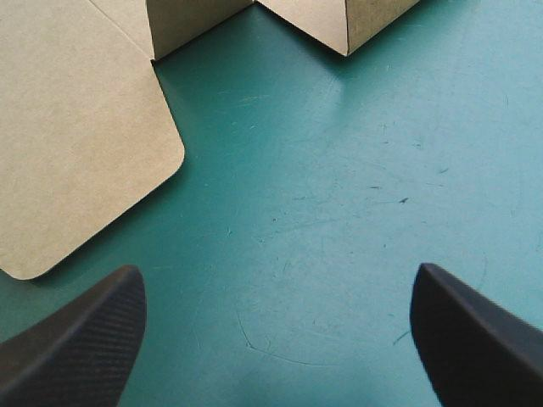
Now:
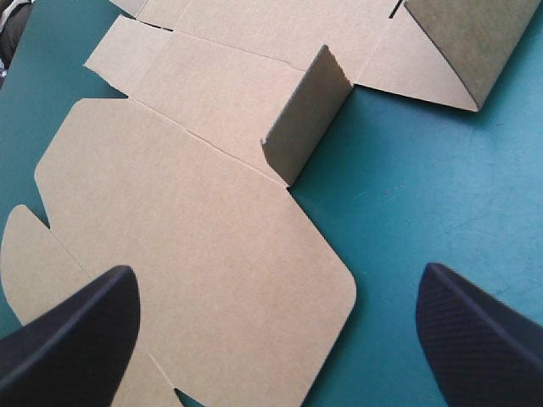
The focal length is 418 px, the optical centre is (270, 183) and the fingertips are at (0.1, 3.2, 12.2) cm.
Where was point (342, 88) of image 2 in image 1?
out of view
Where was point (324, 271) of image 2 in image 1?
[157, 140]
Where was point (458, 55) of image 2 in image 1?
out of view
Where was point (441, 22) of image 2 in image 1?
out of view
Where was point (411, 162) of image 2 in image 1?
[276, 81]
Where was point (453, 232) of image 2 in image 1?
[286, 145]
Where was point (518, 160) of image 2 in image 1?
[359, 107]
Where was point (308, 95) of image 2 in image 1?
out of view
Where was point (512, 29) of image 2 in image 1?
[397, 3]
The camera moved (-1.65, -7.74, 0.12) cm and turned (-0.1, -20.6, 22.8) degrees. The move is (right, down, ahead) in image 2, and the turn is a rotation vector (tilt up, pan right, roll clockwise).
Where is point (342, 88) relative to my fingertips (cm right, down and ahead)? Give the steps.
Same point in image 1: out of view, so can't triangulate
Depth by eye ≈ 32.7 cm
Right of the camera = (x − centre x) × depth ÷ focal length = (342 − 270) × 32.7 ÷ 418 = 5.6 cm
Down from the camera = (y − centre y) × depth ÷ focal length = (88 − 183) × 32.7 ÷ 418 = -7.4 cm
Offset = (right, down, depth) − fingertips = (5.6, -7.4, 32.7) − (0.1, 3.2, 12.2) = (5.5, -10.6, 20.5) cm
Between the fingers? no
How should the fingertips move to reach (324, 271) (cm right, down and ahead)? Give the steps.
Same point in image 1: (157, 140)
Lens distortion: small
With the camera's turn undone = (157, 140) rotated by (0.1, 20.6, -22.8) degrees = (299, 157)
Parallax in y = 157 − 271 = -114 px
Pixels from centre = 157 − 183 = -26 px
Depth = (focal length × move down − pixels from centre × move ahead) ÷ parallax = (418 × (-7.74) − (-26) × 0.12) ÷ (-114) = (-3235.32 − (-3.12)) ÷ (-114) = -3232.2 ÷ (-114) = 28.4 cm
Right of the camera = (x − centre x) × depth ÷ focal length = (324 − 270) × 28.4 ÷ 418 = 3.7 cm
Down from the camera = (y − centre y) × depth ÷ focal length = (271 − 183) × 28.4 ÷ 418 = 6.0 cm
Offset = (right, down, depth) − fingertips = (3.7, 6.0, 28.4) − (0.1, 3.2, 12.2) = (3.6, 2.8, 16.2) cm
Between the fingers? no
